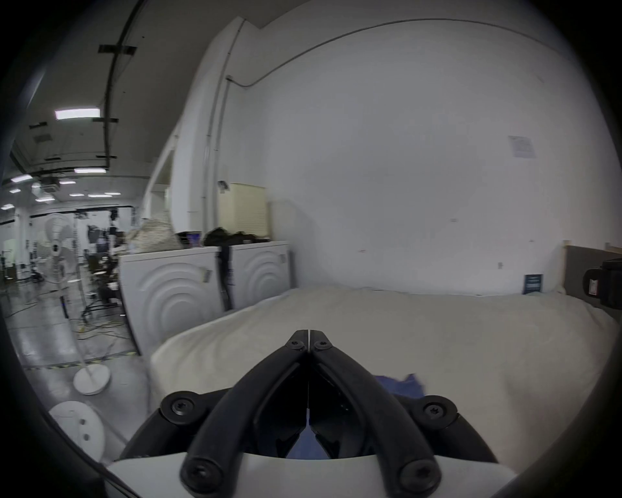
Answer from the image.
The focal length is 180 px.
far object the surface at (408,287) vs the surface at (345,158): surface at (345,158)
more remote of the surface at (339,125) and the surface at (415,334): surface at (339,125)
farther of the surface at (182,369) and the surface at (309,252): surface at (309,252)
range to the surface at (421,256) (centimeters): 107
